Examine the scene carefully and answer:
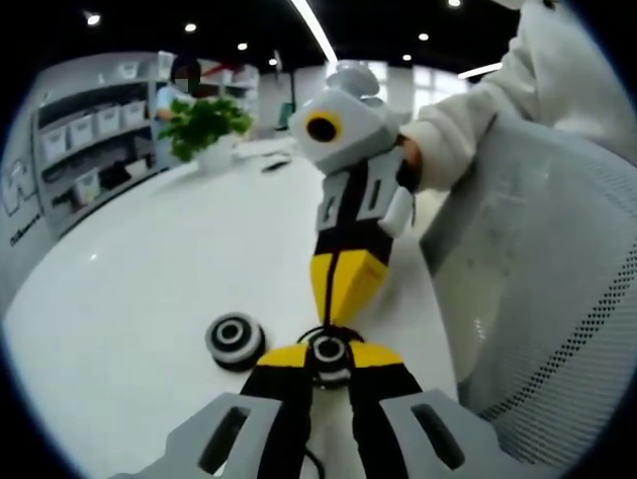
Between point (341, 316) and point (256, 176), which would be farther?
point (256, 176)

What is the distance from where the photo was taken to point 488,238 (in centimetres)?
16.3

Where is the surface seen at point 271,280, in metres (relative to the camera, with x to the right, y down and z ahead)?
(-0.046, 0.039, 0.203)

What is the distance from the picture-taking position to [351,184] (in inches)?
6.58

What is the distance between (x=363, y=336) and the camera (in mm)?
144

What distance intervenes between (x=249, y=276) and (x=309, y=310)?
76 millimetres

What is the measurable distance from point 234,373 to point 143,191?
35.46 inches

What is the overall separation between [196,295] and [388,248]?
18.1cm

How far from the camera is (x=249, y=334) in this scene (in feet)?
0.42

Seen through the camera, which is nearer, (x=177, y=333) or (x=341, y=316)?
(x=341, y=316)

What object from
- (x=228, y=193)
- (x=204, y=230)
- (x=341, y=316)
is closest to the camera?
(x=341, y=316)

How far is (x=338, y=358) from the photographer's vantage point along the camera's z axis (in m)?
0.11

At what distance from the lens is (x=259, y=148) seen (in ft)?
3.64

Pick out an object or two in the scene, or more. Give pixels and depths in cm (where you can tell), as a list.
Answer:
- grey mesh chair (562, 300)
- small metal wheel (330, 347): 12.0 cm

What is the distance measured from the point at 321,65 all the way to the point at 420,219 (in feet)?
17.12

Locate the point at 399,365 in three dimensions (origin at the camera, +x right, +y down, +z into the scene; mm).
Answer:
(33, 52, 73)

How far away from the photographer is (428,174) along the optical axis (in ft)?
0.60

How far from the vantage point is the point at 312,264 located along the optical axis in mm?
152
